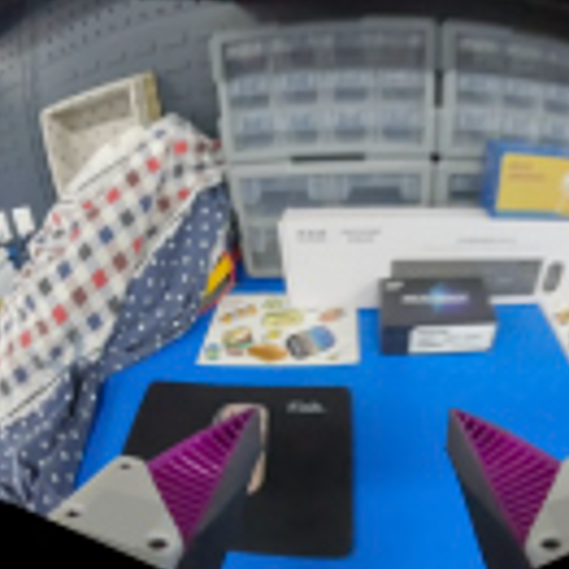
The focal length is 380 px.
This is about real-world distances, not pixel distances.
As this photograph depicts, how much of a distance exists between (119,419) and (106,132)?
54.8cm

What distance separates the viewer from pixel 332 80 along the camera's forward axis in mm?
428

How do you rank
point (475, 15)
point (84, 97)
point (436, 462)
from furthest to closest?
point (84, 97)
point (475, 15)
point (436, 462)

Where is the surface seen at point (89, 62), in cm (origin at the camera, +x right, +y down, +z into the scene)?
(-42.8, -43.8, 60.1)

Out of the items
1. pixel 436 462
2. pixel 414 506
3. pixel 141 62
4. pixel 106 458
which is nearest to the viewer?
pixel 414 506

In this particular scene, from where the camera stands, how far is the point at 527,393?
14.46 inches

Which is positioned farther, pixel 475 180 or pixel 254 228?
pixel 254 228

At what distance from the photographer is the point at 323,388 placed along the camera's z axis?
431 mm

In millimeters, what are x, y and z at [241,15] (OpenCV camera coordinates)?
(-94, -447, 520)

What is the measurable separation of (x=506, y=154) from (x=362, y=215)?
19.8 cm

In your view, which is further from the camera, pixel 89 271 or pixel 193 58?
pixel 193 58

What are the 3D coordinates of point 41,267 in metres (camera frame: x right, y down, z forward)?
(-0.333, -0.018, 0.433)

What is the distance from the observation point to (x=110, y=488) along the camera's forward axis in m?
0.088

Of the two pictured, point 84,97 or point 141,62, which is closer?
point 84,97

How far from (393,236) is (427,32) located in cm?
26.7

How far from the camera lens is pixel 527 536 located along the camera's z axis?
0.059 meters

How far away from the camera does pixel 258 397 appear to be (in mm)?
437

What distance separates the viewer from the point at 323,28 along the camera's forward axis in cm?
38.4

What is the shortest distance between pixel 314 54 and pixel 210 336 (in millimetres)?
405

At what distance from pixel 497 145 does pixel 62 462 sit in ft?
2.121

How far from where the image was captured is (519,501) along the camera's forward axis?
0.249ft

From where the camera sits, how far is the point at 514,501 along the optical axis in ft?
0.253

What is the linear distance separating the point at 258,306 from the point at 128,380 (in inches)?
8.88
